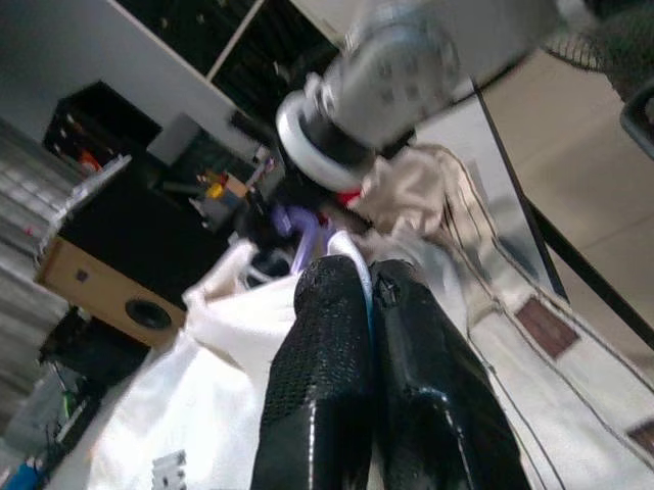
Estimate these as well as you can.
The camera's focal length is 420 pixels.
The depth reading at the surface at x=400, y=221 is 0.334 meters.
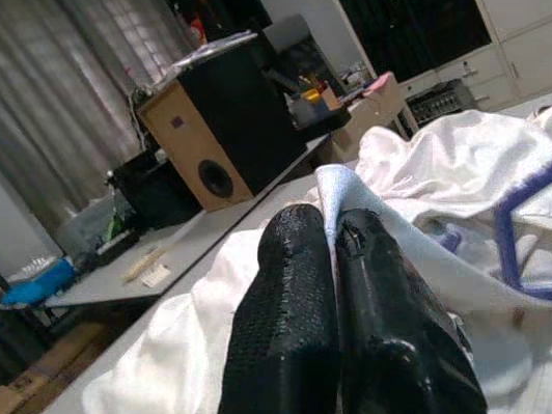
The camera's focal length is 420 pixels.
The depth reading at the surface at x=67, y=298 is 1.187 meters.
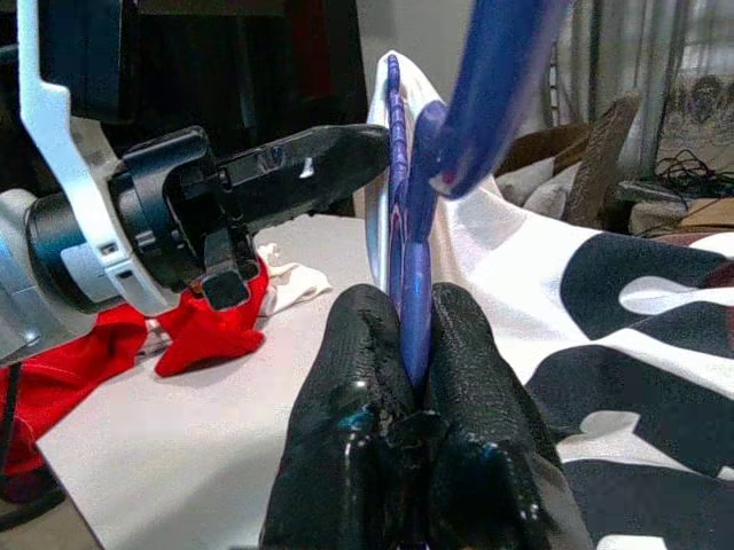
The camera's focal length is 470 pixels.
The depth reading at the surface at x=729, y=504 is 0.168 meters.
